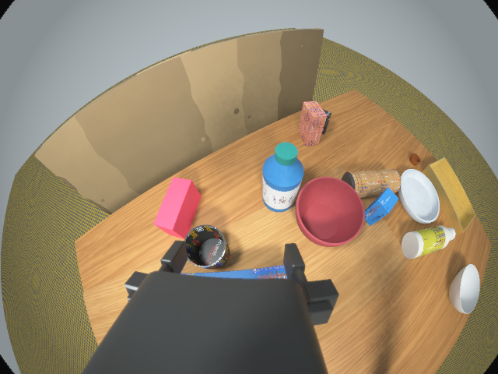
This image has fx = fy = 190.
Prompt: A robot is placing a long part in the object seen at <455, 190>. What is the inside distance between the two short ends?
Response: 20.1 cm

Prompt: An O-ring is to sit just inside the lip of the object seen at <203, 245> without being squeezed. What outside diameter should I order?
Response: 5.9 cm

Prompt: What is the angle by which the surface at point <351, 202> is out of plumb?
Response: 14°

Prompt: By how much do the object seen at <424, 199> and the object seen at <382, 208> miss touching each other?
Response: 6.2 cm

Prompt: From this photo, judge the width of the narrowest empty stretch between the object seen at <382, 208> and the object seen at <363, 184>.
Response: 0.6 cm

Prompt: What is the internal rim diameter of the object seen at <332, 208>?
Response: 11.0 cm

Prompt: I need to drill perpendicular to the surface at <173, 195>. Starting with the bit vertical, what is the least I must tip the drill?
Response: 0°

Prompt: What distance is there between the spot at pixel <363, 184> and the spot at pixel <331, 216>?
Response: 8.6 cm

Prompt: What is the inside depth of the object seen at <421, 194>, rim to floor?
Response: 2.0 cm

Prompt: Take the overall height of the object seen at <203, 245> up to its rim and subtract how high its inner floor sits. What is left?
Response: 6.0 cm

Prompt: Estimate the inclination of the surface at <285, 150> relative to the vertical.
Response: 90°

